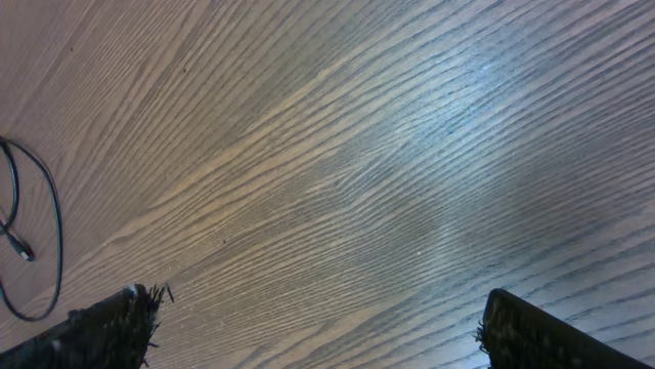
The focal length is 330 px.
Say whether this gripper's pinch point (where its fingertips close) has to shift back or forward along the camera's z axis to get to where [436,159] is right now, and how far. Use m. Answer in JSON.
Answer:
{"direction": "forward", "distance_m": 0.113}

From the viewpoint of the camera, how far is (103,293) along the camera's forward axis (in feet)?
1.251

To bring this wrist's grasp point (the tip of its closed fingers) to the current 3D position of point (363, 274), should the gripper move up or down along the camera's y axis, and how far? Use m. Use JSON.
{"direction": "down", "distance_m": 0.030}

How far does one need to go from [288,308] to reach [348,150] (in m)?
0.137

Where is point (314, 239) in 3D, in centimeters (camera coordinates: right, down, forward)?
(-0.7, 4.2, 25.2)

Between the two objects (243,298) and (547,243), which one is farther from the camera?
(243,298)

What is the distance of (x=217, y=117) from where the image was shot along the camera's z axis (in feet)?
0.922

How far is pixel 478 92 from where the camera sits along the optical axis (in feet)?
0.635

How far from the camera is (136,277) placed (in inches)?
13.84

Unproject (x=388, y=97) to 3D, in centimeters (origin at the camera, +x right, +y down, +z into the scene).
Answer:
(4.2, -5.6, 21.7)

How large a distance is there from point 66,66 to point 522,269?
479mm

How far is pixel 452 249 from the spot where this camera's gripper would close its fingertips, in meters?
0.140

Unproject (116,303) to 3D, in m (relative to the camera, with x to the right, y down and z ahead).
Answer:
(-0.050, 0.029, 0.080)

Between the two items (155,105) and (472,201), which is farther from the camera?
(155,105)

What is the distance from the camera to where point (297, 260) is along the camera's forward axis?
260 millimetres

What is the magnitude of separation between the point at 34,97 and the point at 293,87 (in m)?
0.371

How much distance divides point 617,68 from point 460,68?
0.074 m

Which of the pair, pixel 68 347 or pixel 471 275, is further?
pixel 471 275

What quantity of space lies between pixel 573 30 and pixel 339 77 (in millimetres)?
133

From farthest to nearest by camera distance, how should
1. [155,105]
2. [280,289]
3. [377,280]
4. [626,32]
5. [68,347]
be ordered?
1. [155,105]
2. [280,289]
3. [377,280]
4. [626,32]
5. [68,347]

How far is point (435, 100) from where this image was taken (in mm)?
204

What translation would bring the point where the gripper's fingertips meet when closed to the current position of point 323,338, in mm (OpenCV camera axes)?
(0, 86, 162)

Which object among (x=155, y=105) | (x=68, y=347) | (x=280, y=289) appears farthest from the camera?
(x=155, y=105)

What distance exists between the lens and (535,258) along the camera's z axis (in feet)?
0.621

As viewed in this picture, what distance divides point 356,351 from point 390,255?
0.080 meters

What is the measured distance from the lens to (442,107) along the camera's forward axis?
20.3cm

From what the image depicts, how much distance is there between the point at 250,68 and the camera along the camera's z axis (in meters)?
0.261
